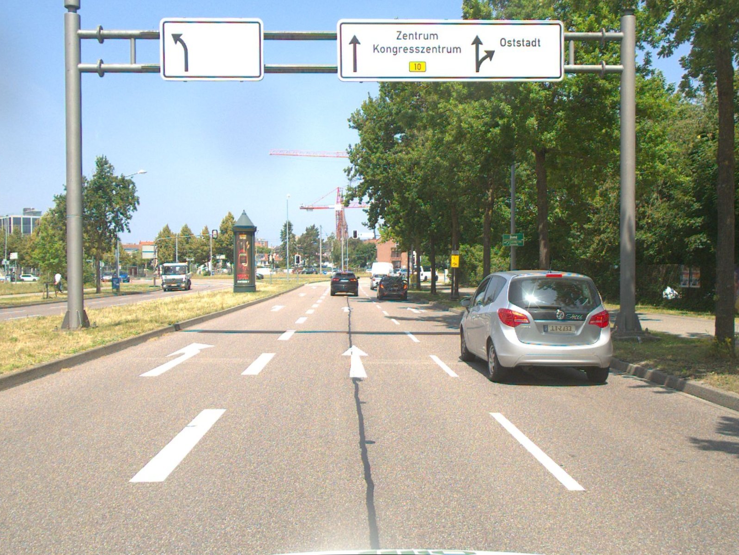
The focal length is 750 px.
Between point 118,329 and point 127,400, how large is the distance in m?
8.26

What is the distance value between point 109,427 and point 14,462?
1.40 metres

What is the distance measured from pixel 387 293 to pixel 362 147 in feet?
27.4

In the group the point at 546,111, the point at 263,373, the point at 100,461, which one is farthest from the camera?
the point at 546,111

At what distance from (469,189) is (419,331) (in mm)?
14311

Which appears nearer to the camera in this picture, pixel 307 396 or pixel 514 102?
pixel 307 396

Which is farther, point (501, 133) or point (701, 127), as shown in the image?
point (701, 127)

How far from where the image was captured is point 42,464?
238 inches

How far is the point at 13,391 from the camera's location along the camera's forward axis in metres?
9.46

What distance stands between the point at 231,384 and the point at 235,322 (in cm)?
1289

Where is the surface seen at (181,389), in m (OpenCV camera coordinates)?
(-2.45, 1.38, 9.76)

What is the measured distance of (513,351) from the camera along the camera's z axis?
395 inches

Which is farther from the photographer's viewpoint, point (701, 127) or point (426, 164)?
point (426, 164)

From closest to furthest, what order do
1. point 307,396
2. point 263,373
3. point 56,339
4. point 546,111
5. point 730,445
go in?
1. point 730,445
2. point 307,396
3. point 263,373
4. point 56,339
5. point 546,111

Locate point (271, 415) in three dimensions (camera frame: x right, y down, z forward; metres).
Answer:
(-1.05, 1.42, 8.05)

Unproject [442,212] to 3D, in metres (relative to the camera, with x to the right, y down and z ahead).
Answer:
(4.51, -3.80, 46.00)

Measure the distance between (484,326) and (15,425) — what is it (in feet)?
22.1

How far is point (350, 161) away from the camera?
39.9 m

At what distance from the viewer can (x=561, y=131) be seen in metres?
20.8

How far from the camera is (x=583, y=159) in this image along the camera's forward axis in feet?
81.0

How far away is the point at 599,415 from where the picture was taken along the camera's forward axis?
324 inches

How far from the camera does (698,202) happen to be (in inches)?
1032

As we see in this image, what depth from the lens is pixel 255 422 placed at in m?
7.64
